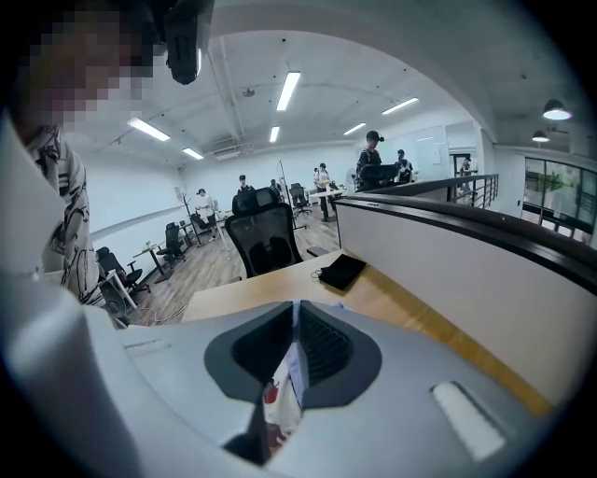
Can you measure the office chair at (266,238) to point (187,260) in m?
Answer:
It's about 3.50 meters.
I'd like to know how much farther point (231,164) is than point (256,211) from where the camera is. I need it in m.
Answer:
By about 3.89 meters.
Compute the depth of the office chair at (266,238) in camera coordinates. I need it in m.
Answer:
It's about 1.07 meters away.
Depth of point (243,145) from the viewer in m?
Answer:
About 4.64 meters from the camera.
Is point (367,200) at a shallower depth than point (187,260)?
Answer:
Yes.
